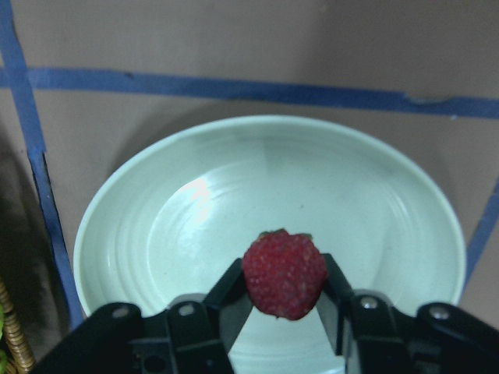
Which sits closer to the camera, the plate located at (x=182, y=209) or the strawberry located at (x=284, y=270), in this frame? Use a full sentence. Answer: In this photo, of the plate located at (x=182, y=209) and the strawberry located at (x=284, y=270), the one closer to the camera is the strawberry.
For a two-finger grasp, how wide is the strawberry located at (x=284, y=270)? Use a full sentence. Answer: The breadth of the strawberry located at (x=284, y=270) is about 1.1 in.
